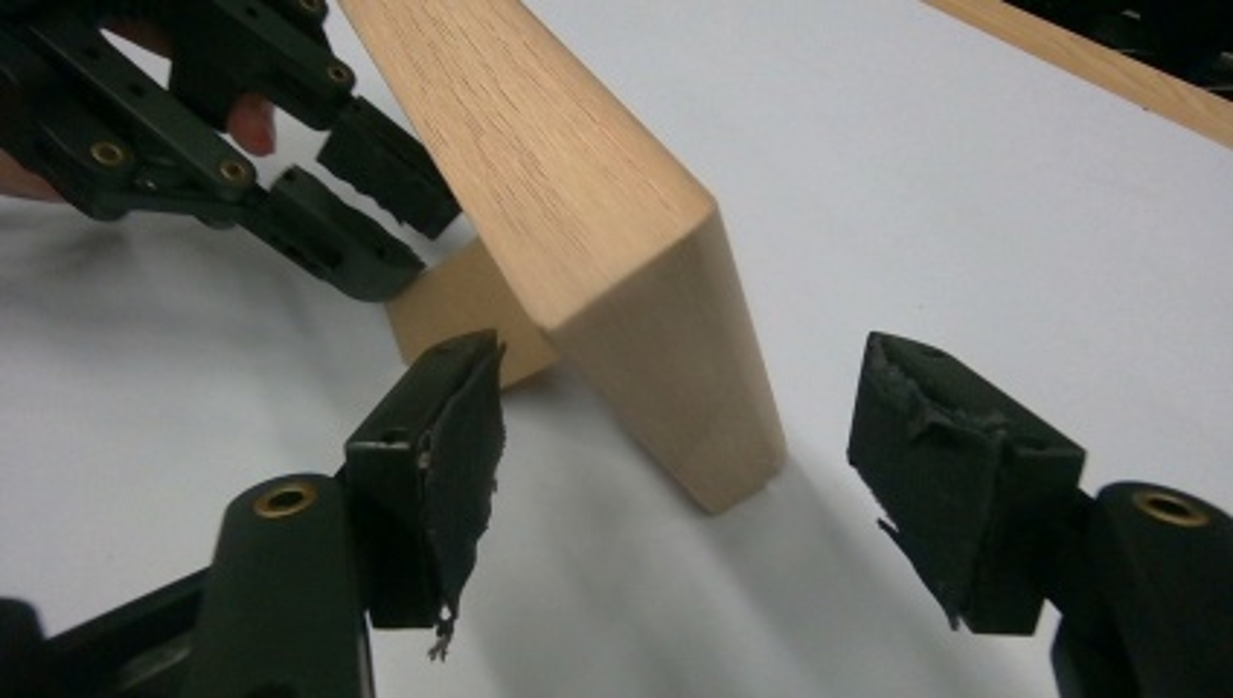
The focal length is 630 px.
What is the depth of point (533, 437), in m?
0.194
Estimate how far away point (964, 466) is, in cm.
7.4
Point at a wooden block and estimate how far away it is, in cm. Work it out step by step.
Pixel: (591, 213)
Edge pixels: (502, 276), (679, 164)
Size in pixels = √((679 - 502)² + (276 - 164)²) = 209 px
Physical size ≈ 2.8 cm
Depth = focal length · physical size / size in pixels = 630 · 2.8 / 209 = 8.4 cm
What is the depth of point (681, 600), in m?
0.166
